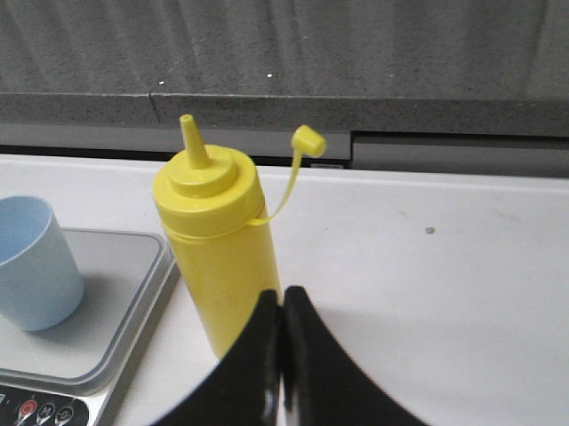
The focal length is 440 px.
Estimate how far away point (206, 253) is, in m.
0.244
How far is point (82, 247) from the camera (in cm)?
40.4
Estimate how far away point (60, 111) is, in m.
0.543
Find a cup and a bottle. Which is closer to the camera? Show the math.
Cup: at (42, 288), depth ≈ 30.5 cm
Bottle: at (208, 193), depth ≈ 23.1 cm
Compare the depths: 23.1 < 30.5
Closer to the camera: bottle
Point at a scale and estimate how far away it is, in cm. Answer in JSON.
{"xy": [62, 372], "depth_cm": 31.1}
